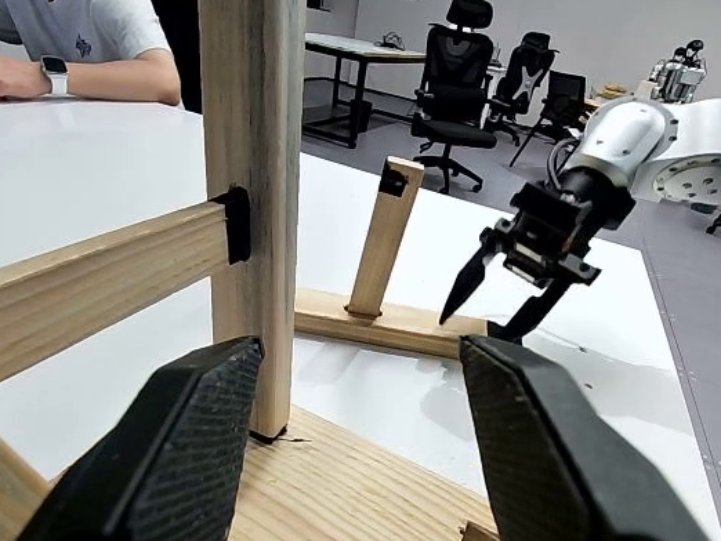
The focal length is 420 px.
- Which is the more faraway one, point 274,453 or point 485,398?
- point 274,453
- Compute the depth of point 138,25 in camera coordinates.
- approx. 35.9 in
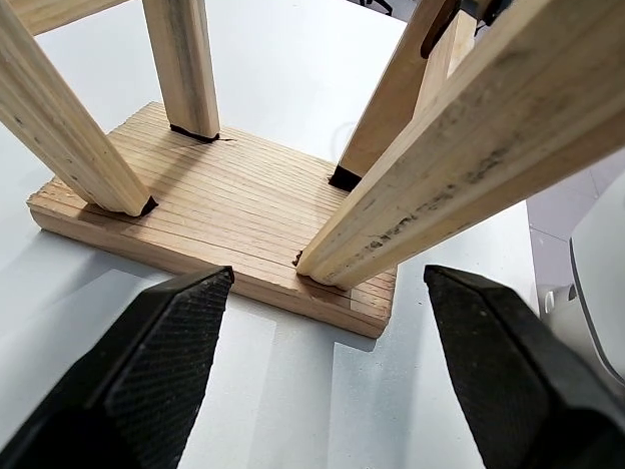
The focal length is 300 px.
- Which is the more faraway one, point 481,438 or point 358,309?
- point 358,309
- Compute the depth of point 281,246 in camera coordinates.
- approx. 7.8 in
